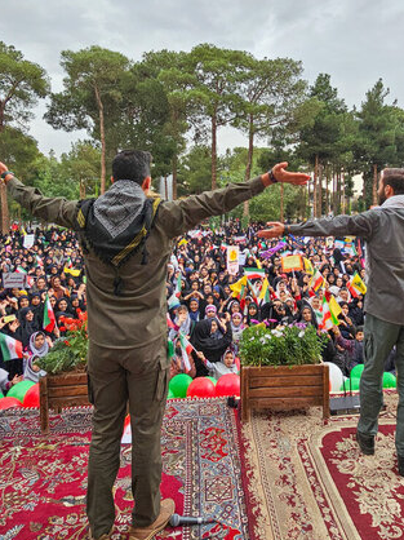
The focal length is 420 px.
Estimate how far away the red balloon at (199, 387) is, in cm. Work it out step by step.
Edges: (187, 387), (215, 387)
Real span ~ 30.6 cm
Apparent span = 215 - 187 = 28 px
Distance from the camera = focal length * real span / apparent span = 420 * 30.6 / 28 = 459.0 cm
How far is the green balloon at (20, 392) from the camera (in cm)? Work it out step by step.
Edges: (6, 396), (34, 382)
Real span ~ 38.3 cm
Apparent span = sqrt((34 - 6)**2 + (396 - 382)**2) = 31 px
Distance from the camera = focal length * real span / apparent span = 420 * 38.3 / 31 = 518.9 cm
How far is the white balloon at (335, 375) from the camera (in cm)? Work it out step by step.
Edges: (328, 361), (336, 393)
Real span ~ 38.4 cm
Apparent span = sqrt((336 - 328)**2 + (393 - 361)**2) = 33 px
Distance from the camera = focal length * real span / apparent span = 420 * 38.4 / 33 = 488.7 cm
